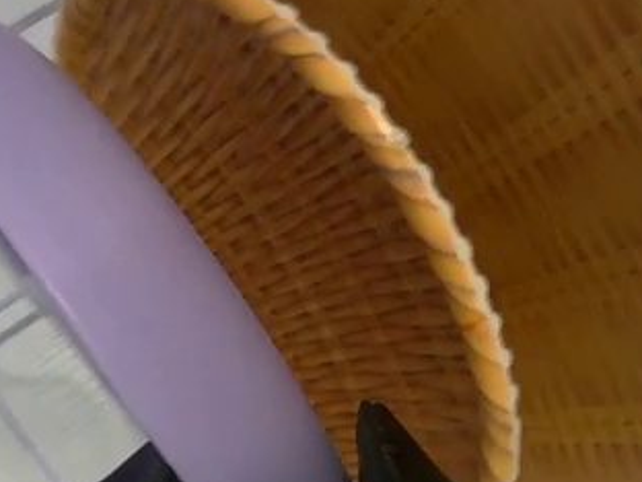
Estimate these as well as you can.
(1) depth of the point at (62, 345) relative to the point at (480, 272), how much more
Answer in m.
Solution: 0.114m
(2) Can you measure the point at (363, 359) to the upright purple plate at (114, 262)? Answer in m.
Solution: 0.109m
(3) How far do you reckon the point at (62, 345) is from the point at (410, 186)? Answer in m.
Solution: 0.200m
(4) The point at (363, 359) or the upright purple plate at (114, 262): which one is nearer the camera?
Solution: the upright purple plate at (114, 262)
